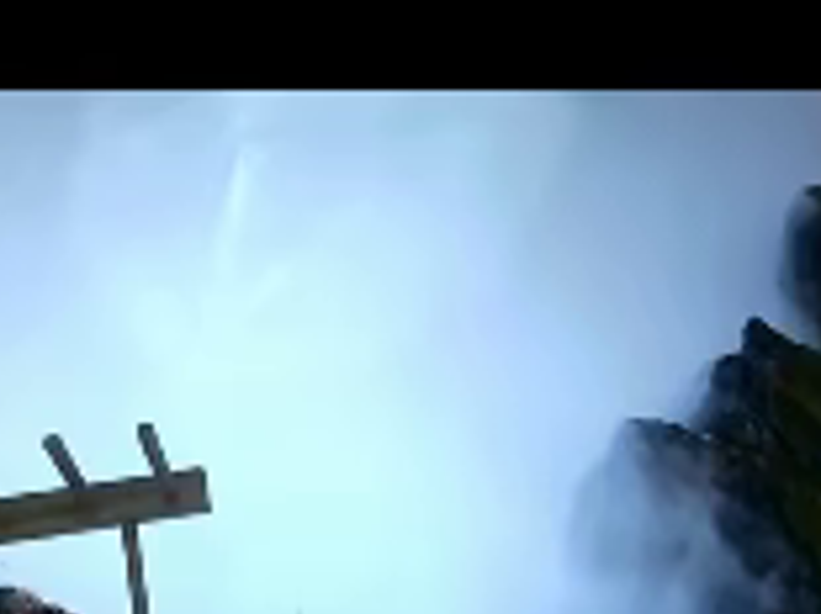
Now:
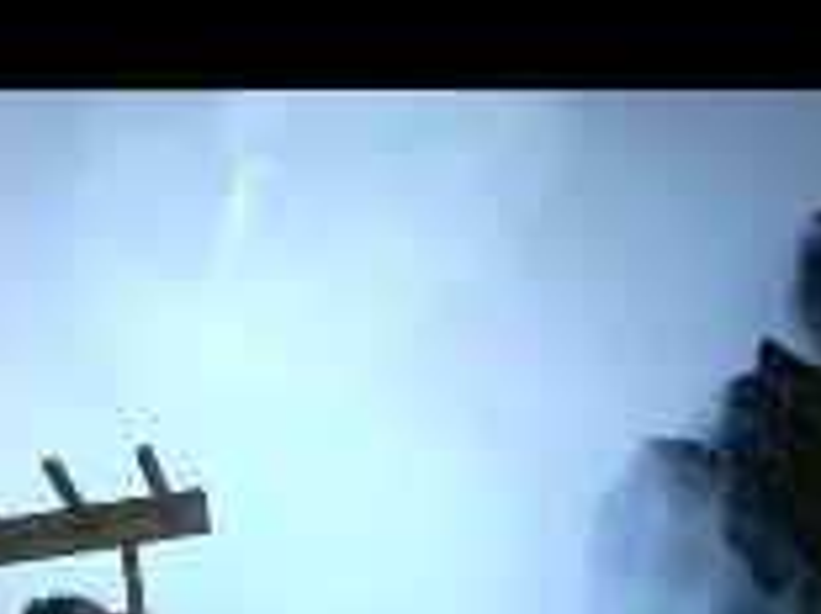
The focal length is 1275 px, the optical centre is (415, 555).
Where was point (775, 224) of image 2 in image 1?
[766, 211]
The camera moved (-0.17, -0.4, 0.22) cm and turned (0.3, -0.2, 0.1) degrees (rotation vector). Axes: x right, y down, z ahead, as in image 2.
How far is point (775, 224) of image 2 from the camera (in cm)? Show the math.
Same point in image 1: (766, 211)
Lens distortion: small
Without the rotation = (766, 211) rotated by (-0.3, 0.2, -0.1) degrees = (770, 217)
Parallax in y = 217 - 224 = -7 px, too small to triangulate
Depth by eye ~ 60.9 cm
